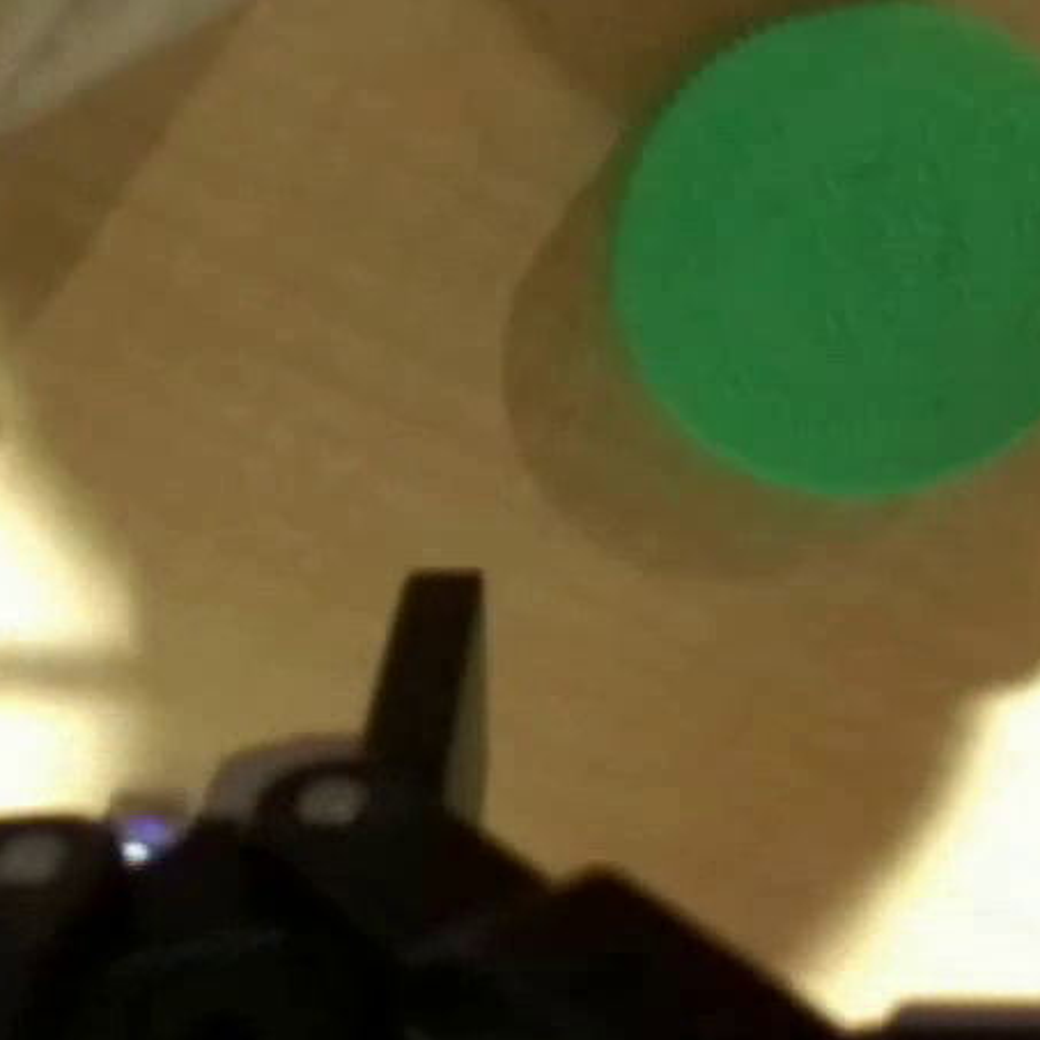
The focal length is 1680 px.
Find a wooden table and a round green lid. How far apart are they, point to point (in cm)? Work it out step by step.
Wooden table: at (334, 370), depth ≈ 21.5 cm
Round green lid: at (868, 249), depth ≈ 19.8 cm
Difference across the image ≈ 6.7 cm
Depth difference = 21.5 − 19.8 = 1.7 cm
Total distance = √(difference across the image² + depth difference²) = √(6.7² + 1.7²) = 6.9 cm
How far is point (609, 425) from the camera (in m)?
0.219
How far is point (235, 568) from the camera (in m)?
0.224
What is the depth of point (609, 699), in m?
0.233
